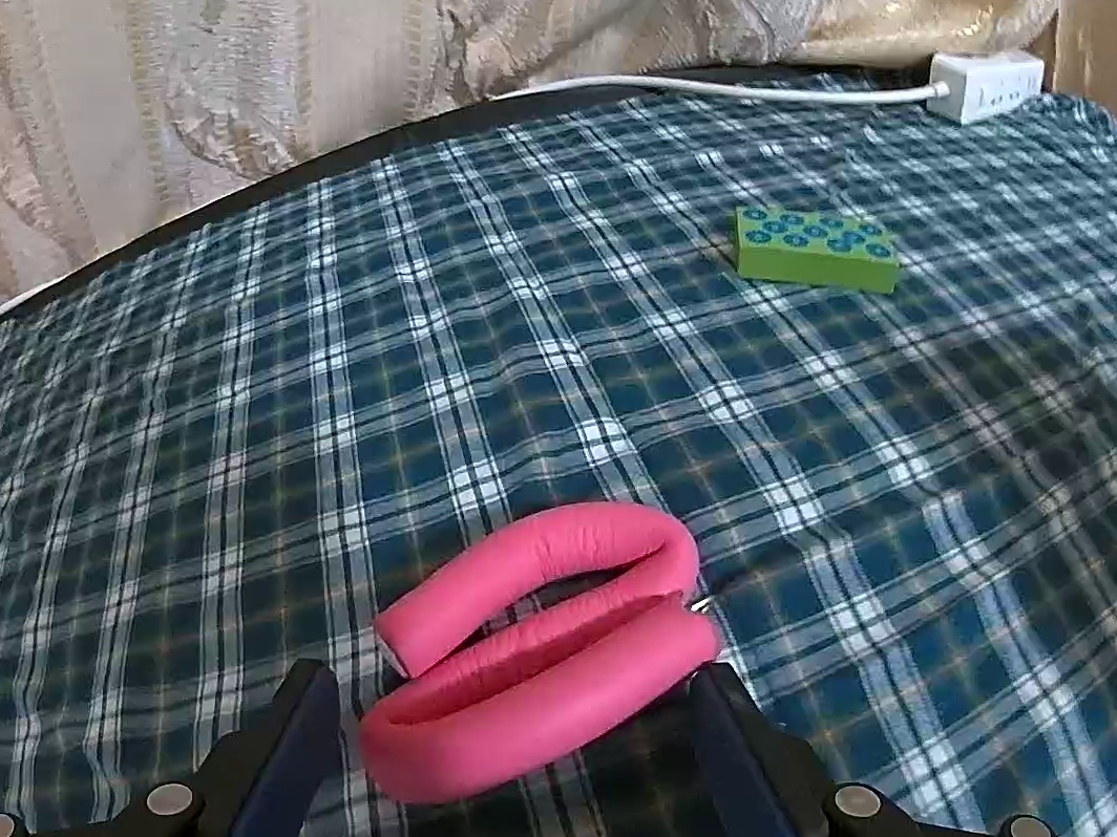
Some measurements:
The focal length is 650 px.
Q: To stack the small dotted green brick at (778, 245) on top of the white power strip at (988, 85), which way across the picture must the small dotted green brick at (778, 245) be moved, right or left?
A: right
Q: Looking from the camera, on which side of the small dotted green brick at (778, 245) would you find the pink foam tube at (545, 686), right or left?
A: left
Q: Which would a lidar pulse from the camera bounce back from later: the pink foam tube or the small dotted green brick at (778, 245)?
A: the small dotted green brick
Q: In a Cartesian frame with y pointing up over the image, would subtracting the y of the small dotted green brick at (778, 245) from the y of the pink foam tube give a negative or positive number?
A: negative
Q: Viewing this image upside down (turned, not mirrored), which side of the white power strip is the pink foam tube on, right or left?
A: right
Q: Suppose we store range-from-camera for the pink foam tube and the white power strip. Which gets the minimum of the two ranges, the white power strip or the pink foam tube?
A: the pink foam tube
